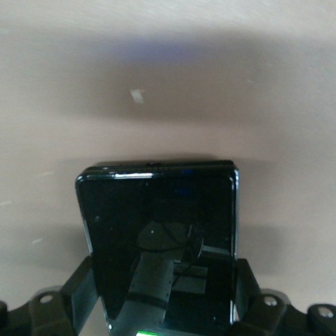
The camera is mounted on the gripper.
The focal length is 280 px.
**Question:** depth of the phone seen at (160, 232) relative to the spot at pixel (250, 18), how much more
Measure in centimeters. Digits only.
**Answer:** 2

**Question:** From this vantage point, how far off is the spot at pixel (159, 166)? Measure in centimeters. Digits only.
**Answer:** 12

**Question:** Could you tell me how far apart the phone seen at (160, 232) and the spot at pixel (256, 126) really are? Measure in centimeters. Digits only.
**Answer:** 6

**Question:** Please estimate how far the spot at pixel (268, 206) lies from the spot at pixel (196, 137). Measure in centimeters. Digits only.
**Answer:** 5

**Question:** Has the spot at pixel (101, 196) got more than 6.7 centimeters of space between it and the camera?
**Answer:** yes

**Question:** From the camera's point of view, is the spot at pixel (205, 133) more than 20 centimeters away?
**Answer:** no

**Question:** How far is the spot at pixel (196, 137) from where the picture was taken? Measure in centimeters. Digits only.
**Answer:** 12

